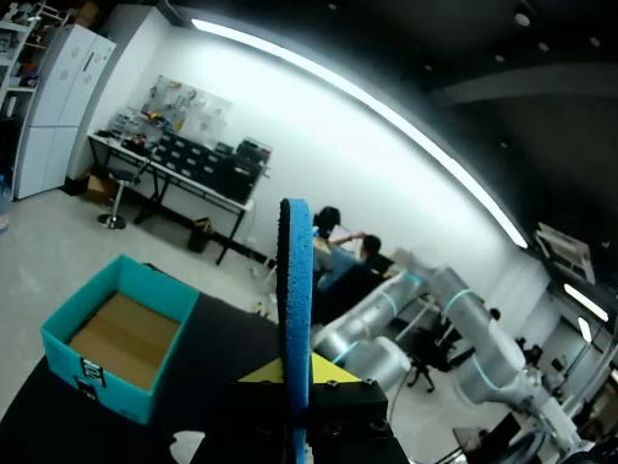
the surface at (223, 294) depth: 2.36 metres
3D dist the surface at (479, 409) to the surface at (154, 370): 4.22 metres
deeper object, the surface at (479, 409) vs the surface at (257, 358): The surface at (479, 409)
